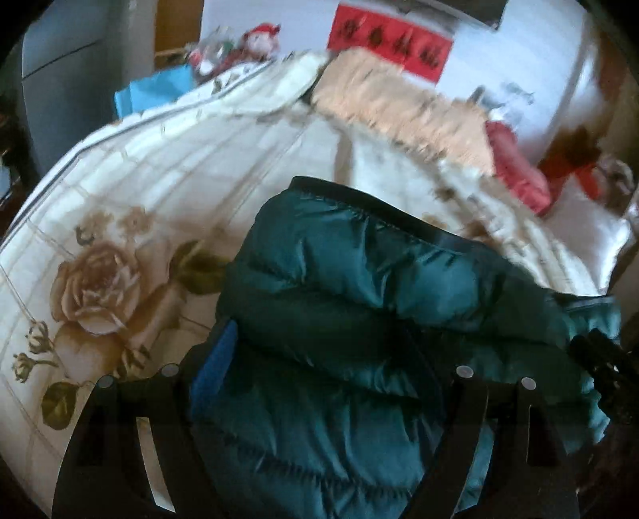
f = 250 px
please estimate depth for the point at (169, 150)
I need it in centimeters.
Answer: 33.3 centimeters
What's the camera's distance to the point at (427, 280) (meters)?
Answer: 0.111 meters
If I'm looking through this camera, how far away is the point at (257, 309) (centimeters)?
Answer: 11.7 centimeters
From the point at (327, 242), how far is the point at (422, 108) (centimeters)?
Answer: 78.2 centimeters
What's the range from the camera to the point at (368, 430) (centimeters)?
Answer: 9.4 centimeters
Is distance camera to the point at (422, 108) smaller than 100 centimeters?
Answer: yes
